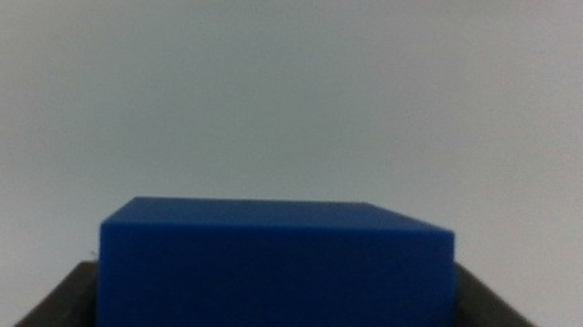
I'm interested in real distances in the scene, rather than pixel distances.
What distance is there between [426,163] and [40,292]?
17.3 centimetres

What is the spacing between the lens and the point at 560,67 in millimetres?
312

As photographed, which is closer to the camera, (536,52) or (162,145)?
(162,145)

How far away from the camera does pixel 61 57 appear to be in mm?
288

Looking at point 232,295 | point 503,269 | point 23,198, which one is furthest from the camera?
point 503,269

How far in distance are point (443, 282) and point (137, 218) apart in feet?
0.166

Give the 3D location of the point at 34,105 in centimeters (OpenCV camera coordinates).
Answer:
(-11.0, -2.5, 28.5)

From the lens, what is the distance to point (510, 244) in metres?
0.305

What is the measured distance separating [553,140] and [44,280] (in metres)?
0.224

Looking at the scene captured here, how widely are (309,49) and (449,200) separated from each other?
0.088m

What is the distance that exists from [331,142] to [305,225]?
0.625 ft

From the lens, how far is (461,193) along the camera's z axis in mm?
305

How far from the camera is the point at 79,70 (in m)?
0.288

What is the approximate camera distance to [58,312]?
9.4 centimetres

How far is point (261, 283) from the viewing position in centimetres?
10.9

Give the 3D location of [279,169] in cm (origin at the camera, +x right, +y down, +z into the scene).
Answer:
(-0.5, 0.3, 29.7)

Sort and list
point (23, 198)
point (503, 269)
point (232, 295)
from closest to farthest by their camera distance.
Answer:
point (232, 295)
point (23, 198)
point (503, 269)

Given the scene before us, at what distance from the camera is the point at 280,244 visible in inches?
4.31

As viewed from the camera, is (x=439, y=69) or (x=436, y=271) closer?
(x=436, y=271)

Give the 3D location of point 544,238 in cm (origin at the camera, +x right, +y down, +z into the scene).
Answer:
(10.6, 3.1, 30.7)

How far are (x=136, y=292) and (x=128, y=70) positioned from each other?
20.1 cm

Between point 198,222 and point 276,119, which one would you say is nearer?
point 198,222

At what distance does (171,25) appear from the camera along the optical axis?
295 mm
